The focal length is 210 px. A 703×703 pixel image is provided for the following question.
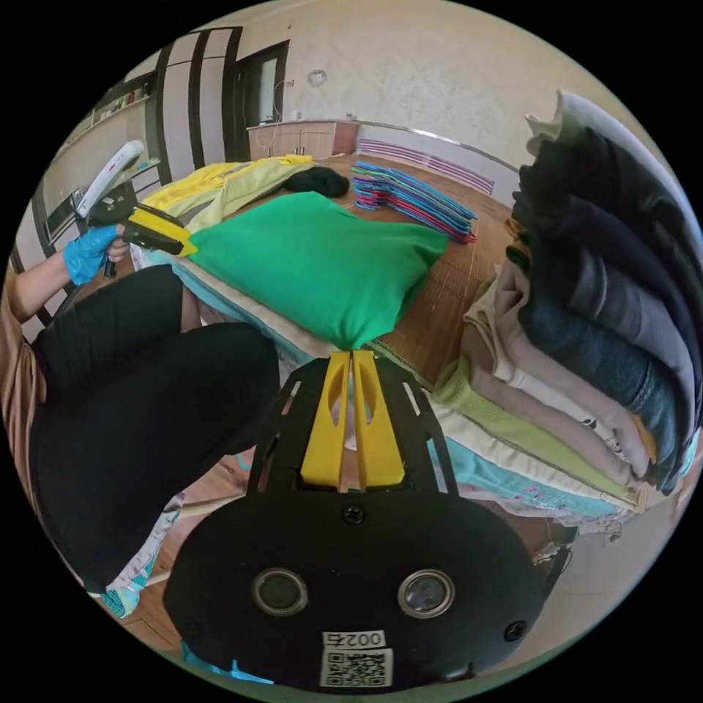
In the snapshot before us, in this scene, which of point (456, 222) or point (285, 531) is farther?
point (456, 222)

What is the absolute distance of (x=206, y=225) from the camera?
37.1cm

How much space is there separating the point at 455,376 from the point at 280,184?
847 millimetres

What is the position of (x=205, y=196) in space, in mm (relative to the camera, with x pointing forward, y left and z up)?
(433, 478, 508)

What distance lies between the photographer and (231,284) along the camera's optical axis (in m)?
0.287

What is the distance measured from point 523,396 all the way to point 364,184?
0.666 m

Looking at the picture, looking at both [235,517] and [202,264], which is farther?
[202,264]

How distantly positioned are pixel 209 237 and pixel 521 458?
0.700 metres

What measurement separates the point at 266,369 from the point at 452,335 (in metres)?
0.307

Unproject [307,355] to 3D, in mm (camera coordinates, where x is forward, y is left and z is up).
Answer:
(269, 62, 1)

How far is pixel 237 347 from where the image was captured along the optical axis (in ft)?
0.883

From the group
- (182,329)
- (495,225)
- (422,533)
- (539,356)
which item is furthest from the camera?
(495,225)

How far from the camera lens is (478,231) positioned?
0.664 metres

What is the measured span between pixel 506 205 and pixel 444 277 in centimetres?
206.8

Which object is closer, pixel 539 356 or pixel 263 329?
pixel 539 356

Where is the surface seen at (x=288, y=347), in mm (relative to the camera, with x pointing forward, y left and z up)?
(279, 92, 12)

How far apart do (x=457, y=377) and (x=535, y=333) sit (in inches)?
5.44

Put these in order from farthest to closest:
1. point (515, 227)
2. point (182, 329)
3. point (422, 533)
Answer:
point (182, 329), point (515, 227), point (422, 533)

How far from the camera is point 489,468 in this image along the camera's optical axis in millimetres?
259

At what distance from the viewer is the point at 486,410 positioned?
223 mm

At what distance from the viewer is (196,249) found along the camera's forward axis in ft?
0.990

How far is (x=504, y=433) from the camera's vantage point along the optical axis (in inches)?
9.17

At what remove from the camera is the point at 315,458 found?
0.064 m
